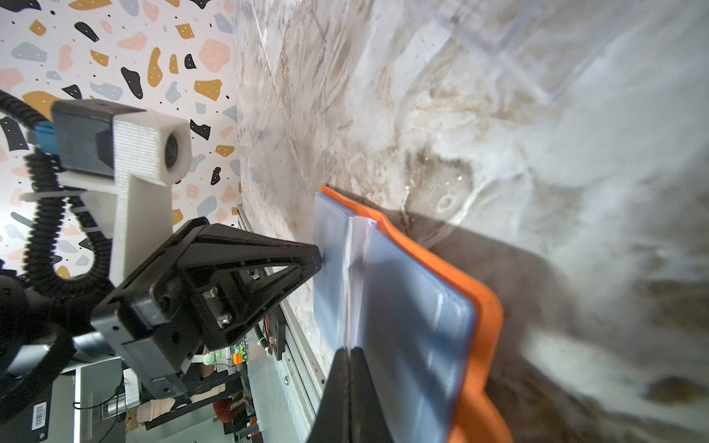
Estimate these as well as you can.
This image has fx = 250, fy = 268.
From the camera, how far is the point at (109, 315), in m? Round it. Reply in plain English. Answer: It's 0.11 meters away.
Could you estimate how far the point at (379, 21) is from the camera, in m? Round it. Reply in plain English. Answer: Looks like 0.12 meters.
Please give distance of the point at (457, 189) from the point at (450, 78). In m, please. Round it. Reply in plain English. Answer: Best guess: 0.04 meters.
Tell me the distance from the camera to the point at (450, 78). In m, please. Round it. Reply in plain English. Answer: I'd estimate 0.09 meters.
